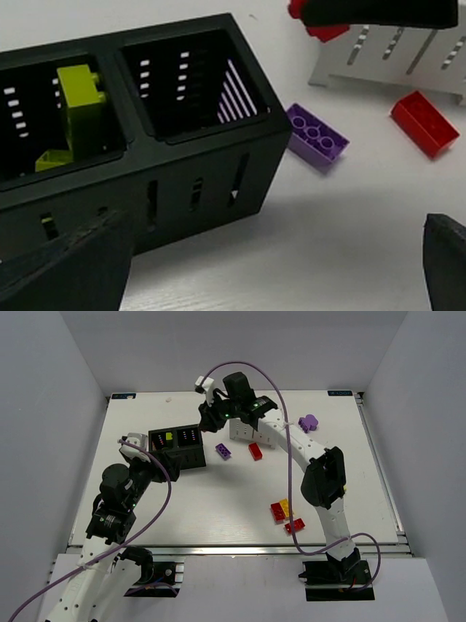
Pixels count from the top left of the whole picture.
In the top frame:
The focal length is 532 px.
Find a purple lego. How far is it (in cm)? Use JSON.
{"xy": [316, 134], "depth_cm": 48.7}
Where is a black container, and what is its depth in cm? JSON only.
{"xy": [130, 175], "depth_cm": 30.3}
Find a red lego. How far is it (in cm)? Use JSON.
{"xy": [424, 122], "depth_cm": 52.9}
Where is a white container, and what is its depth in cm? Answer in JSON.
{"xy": [412, 58], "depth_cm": 51.5}
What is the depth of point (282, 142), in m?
0.356
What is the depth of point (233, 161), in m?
0.348
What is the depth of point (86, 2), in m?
0.530
